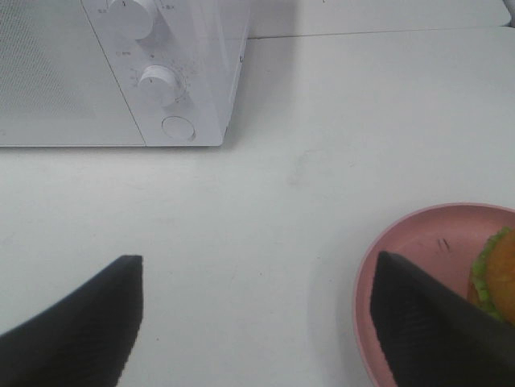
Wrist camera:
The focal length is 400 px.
Q: Which horizontal way, in image terms, does the burger at pixel (497, 275) need to be moved to align with the gripper?
A) left
B) right
A: A
Q: which direction does the pink round plate at pixel (418, 239) have to move sideways to be centered in the pic?
A) left
B) right
A: A
